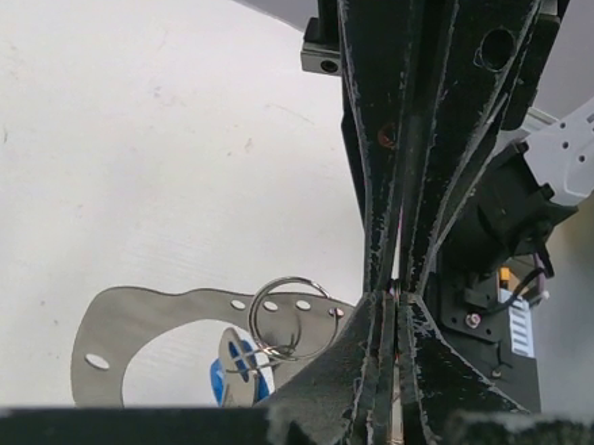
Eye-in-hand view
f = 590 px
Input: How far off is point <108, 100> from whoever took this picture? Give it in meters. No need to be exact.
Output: 0.55 m
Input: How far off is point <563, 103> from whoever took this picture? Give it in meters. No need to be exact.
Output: 0.79 m
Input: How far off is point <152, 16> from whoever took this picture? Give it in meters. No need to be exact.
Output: 0.63 m
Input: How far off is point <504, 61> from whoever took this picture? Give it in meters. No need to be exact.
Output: 0.14 m
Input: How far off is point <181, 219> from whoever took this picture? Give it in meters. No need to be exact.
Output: 0.51 m
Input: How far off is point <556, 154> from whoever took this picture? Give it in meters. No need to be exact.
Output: 0.46 m
